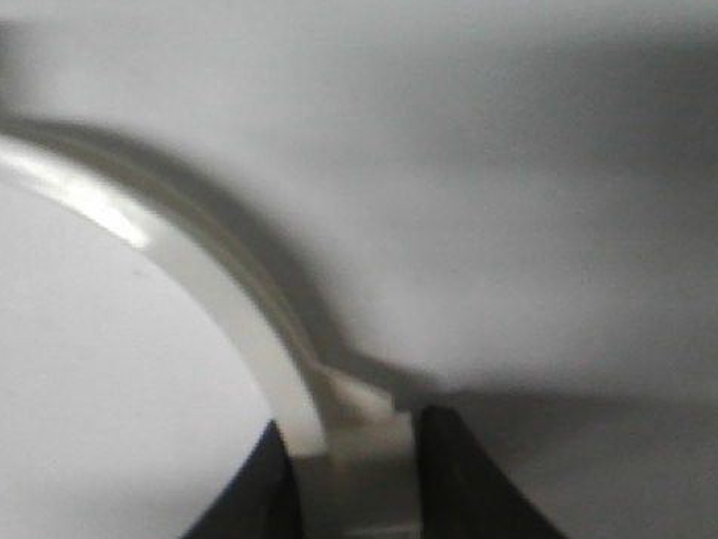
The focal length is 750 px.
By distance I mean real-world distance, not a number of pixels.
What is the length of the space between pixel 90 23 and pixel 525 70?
0.230 feet

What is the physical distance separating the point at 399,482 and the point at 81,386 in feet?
0.209

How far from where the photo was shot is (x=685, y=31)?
119 mm

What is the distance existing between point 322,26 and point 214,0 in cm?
1.8

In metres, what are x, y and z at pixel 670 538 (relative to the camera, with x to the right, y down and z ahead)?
(0.054, 0.046, 0.130)

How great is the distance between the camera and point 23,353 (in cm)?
12.7

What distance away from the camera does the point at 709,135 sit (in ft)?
0.396

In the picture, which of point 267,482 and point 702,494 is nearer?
point 267,482

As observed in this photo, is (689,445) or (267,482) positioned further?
(689,445)

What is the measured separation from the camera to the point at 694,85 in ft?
0.393

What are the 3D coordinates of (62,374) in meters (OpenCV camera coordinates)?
(-0.050, 0.018, 0.128)

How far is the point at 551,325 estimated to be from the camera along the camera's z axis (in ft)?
0.413

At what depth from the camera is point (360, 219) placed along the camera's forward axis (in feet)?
0.406

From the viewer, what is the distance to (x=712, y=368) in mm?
126

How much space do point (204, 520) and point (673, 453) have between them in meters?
0.084

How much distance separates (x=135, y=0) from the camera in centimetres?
12.0

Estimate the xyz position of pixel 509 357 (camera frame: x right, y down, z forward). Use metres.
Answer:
(0.025, 0.015, 0.127)

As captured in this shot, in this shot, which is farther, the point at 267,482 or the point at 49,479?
the point at 49,479

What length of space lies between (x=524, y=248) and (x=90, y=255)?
7.2cm

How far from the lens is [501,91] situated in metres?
0.121
